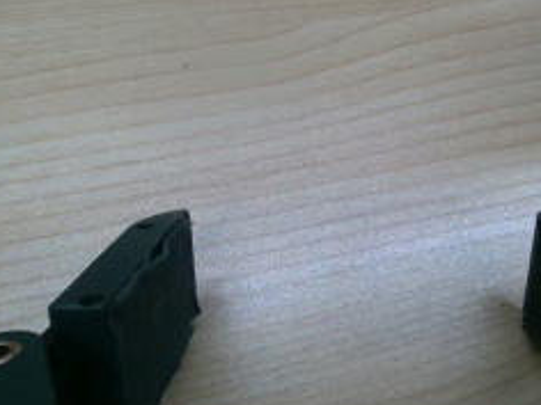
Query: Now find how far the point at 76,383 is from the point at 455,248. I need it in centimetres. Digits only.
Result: 8.1
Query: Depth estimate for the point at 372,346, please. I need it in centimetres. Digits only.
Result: 10.0
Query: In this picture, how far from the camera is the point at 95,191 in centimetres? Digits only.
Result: 12.5
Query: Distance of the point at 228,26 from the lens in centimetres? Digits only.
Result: 15.2
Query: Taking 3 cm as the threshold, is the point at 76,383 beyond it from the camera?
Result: yes
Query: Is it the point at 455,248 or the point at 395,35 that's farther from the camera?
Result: point at 395,35
